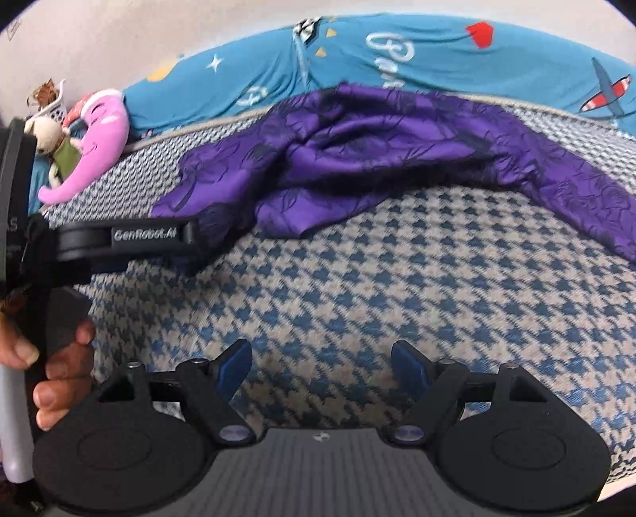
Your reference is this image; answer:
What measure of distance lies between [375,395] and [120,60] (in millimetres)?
1007

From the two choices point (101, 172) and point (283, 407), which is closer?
point (283, 407)

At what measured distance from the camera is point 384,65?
0.42 m

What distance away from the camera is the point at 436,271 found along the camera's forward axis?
21.3 centimetres

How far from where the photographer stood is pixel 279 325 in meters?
0.21

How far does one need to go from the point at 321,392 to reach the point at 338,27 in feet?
1.91

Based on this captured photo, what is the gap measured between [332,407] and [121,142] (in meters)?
0.70

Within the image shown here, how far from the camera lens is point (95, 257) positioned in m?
0.12

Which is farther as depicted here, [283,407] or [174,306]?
[174,306]

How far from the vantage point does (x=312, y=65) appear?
0.45 meters

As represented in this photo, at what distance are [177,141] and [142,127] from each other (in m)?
0.20

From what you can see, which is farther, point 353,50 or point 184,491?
point 353,50

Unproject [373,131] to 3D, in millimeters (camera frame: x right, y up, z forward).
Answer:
(51, 140, 261)

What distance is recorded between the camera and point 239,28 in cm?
48.2

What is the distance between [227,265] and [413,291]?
0.16 m

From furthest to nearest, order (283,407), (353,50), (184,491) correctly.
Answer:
(353,50)
(283,407)
(184,491)

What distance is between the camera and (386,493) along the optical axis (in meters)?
0.04

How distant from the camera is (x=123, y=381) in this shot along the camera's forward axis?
0.07 m

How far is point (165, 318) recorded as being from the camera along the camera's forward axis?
23.5cm

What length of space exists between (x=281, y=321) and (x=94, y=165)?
61.1cm

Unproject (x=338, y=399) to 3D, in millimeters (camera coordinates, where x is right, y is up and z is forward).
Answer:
(11, -74, 168)

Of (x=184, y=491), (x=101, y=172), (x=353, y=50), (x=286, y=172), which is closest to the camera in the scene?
(x=184, y=491)

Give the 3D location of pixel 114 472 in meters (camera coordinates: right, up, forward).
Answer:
(-0.039, -0.037, 0.037)
